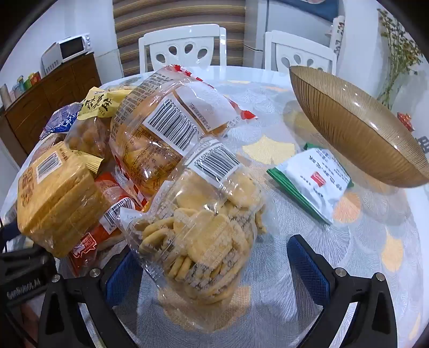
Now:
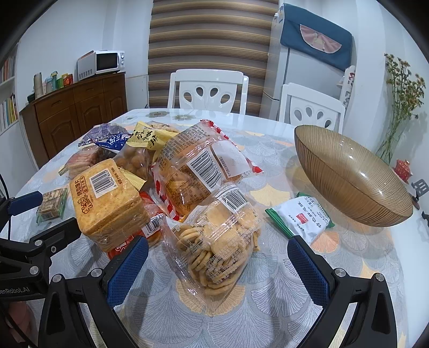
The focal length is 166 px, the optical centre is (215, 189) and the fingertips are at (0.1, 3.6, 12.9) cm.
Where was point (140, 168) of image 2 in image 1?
[94, 144]
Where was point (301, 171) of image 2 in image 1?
[303, 118]
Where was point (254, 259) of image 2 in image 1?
[259, 246]
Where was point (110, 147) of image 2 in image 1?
[65, 129]
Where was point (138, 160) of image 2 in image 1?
[90, 134]
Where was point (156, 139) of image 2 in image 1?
[110, 102]
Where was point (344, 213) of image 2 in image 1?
[361, 168]
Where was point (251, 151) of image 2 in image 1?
[239, 100]
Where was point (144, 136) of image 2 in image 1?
[94, 103]
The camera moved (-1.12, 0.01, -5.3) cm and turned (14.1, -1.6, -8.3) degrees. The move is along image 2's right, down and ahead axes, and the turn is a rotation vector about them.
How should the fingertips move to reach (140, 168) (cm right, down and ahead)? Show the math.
Same point in image 1: (94, 144)
Lens distortion: too large to triangulate
Depth ≈ 17.1 cm
Right of the camera ≈ -8.4 cm
Down from the camera ≈ -2.4 cm
From the fingertips = (right, down, depth) - fingertips = (-8.4, -2.4, 17.1) - (0.1, 3.6, 12.9) = (-8.5, -6.0, 4.2) cm
Is that point where the fingertips would close? no
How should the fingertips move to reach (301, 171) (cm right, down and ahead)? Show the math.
Same point in image 1: (303, 118)
Lens distortion: too large to triangulate
Depth ≈ 26.2 cm
Right of the camera ≈ 15.1 cm
Down from the camera ≈ -3.2 cm
From the fingertips = (right, down, depth) - fingertips = (15.1, -3.2, 26.2) - (0.1, 3.6, 12.9) = (15.0, -6.8, 13.3) cm
Is that point where the fingertips would close? no
